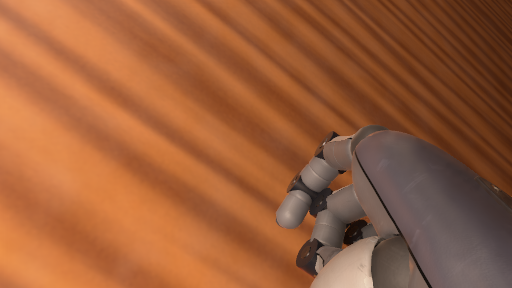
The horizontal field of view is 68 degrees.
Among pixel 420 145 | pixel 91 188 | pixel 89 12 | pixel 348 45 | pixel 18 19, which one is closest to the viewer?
pixel 420 145

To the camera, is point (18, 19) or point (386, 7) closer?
point (18, 19)

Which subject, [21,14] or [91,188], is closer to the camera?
[91,188]

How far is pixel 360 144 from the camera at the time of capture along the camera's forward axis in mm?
133

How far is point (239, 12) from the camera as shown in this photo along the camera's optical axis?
0.410 meters

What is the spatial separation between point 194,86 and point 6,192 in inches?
6.39

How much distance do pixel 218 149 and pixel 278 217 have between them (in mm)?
134

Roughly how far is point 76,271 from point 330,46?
381mm

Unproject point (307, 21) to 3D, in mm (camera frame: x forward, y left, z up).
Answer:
(477, -64, 153)

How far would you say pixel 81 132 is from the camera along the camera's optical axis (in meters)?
0.257

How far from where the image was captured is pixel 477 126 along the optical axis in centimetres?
61.3

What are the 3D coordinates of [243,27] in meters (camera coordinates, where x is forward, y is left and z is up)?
(0.402, 0.013, 0.123)

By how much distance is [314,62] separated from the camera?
0.444 metres

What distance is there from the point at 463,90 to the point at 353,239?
58.0 centimetres

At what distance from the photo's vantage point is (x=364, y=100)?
0.466 m

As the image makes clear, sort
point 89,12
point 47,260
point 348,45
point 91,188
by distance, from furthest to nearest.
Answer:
1. point 348,45
2. point 89,12
3. point 91,188
4. point 47,260

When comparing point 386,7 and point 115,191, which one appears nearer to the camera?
point 115,191

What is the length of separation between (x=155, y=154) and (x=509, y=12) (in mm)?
1209

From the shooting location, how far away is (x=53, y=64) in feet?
0.878

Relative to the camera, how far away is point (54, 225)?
22.3cm

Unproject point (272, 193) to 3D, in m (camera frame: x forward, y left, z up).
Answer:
(0.322, -0.014, -0.042)

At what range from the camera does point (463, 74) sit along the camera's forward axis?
2.240 feet
